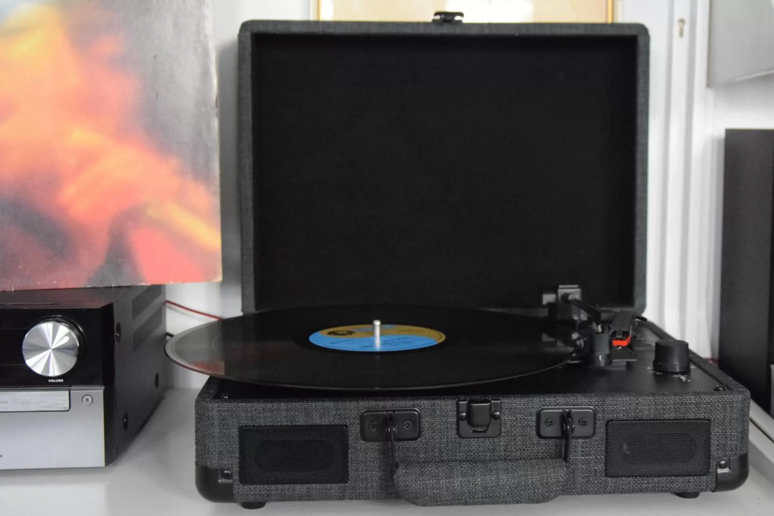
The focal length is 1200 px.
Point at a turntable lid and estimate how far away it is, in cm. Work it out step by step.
Location: (440, 164)
Opposite edges: (242, 167), (645, 161)
Span in the image = √((645 − 242)² + (167 − 161)²) = 403 px
Actual span ≈ 33.2 cm
Distance from the camera = focal length × actual span ÷ span in the image = 1200 × 33.2 ÷ 403 = 98.9 cm
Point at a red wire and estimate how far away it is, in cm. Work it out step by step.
Location: (193, 310)
Opposite edges: (166, 301), (222, 319)
Span in the image = √((222 − 166)² + (319 − 301)²) = 59 px
Actual span ≈ 5.1 cm
Distance from the camera = focal length × actual span ÷ span in the image = 1200 × 5.1 ÷ 59 = 103.7 cm
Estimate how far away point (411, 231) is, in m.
1.00
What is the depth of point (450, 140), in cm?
99.5
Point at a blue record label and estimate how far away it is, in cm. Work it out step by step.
Location: (371, 344)
Opposite edges: (309, 338), (445, 338)
Span in the image = 445 − 309 = 136 px
Actual span ≈ 9.9 cm
Distance from the camera = focal length × actual span ÷ span in the image = 1200 × 9.9 ÷ 136 = 87.4 cm
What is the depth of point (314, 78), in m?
0.98
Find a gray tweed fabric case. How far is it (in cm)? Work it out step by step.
Location: (470, 459)
Opposite edges: (196, 451), (745, 439)
Span in the image = √((745 − 196)² + (451 − 439)²) = 549 px
Actual span ≈ 35.0 cm
Distance from the camera = focal length × actual span ÷ span in the image = 1200 × 35.0 ÷ 549 = 76.5 cm
